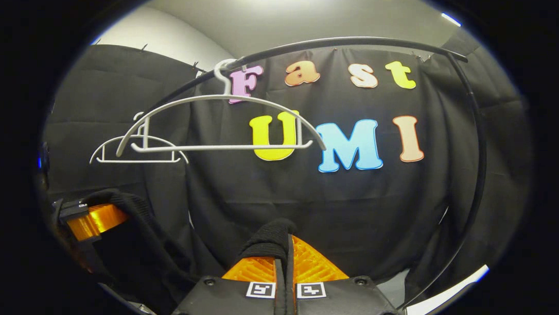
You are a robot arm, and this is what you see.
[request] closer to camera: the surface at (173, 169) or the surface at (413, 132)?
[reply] the surface at (413, 132)
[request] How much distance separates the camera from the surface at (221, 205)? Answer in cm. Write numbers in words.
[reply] ninety-one centimetres
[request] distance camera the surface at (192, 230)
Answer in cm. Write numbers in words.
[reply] ninety centimetres
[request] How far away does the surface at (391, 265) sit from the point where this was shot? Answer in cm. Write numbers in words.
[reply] sixty-five centimetres
